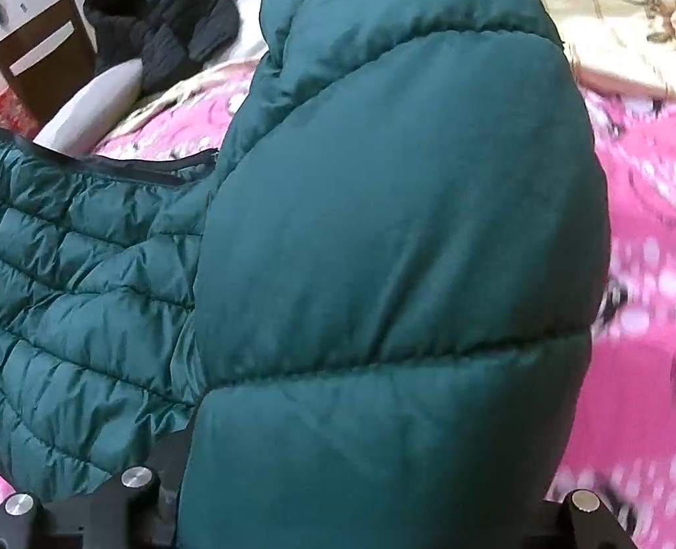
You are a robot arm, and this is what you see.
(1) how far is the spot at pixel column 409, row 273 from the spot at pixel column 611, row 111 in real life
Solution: 16.5 inches
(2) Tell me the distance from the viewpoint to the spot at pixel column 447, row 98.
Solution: 2.1 inches
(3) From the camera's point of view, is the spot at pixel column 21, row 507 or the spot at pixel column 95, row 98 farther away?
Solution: the spot at pixel column 95, row 98
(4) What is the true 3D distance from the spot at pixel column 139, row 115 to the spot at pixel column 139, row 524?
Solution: 29.7 inches
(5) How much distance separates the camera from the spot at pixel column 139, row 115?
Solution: 25.5 inches
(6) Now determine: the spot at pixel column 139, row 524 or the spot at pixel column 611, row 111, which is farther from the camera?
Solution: the spot at pixel column 611, row 111
